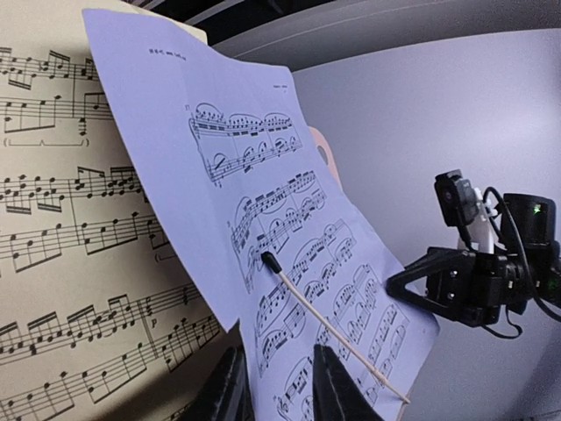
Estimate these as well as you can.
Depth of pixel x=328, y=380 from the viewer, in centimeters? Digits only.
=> 7.0
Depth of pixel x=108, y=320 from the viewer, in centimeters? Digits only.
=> 8.2
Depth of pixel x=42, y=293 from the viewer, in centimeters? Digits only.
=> 6.6
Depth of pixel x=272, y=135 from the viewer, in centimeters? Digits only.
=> 19.3
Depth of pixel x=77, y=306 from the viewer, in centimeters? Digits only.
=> 7.4
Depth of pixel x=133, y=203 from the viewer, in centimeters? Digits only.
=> 10.4
